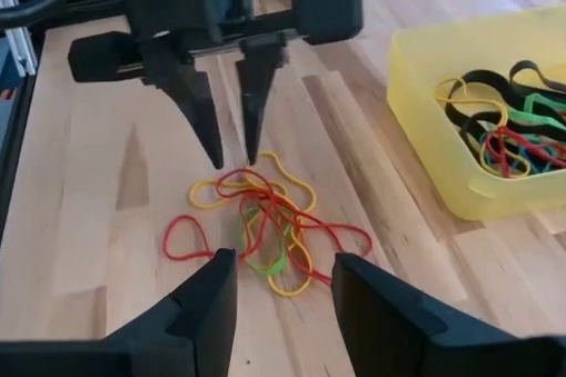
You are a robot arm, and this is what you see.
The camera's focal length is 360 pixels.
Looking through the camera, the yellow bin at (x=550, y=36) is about 368 millimetres away.
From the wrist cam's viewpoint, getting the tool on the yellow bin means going up.
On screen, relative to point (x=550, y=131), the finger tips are lower.
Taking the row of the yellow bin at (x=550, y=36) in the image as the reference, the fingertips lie below it.
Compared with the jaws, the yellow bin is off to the right.
